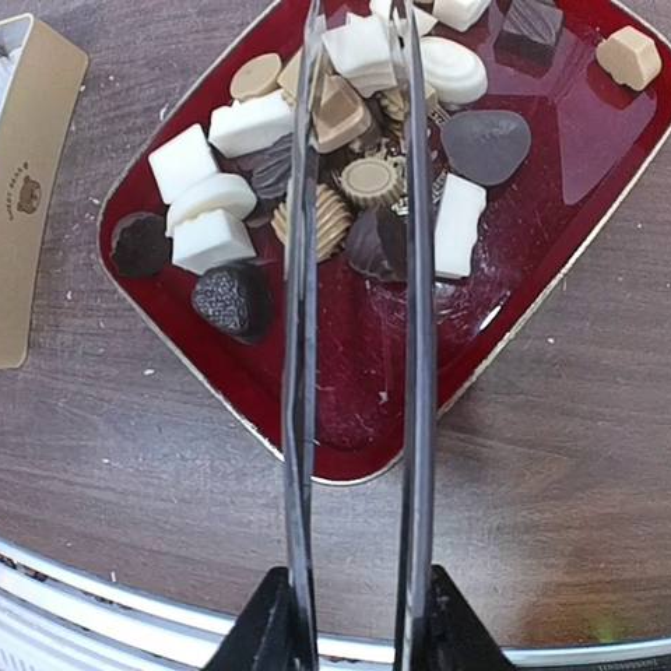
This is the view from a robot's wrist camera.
Counting only the direction the gripper points, the chocolate seen at column 225, row 208 is ahead of the jaw tips by 122 millimetres.
Measured left/right from the fingertips, the red tray seen at column 568, row 154 sits 88 millimetres right.
Compared with the jaws, the chocolate seen at column 225, row 208 is off to the left.
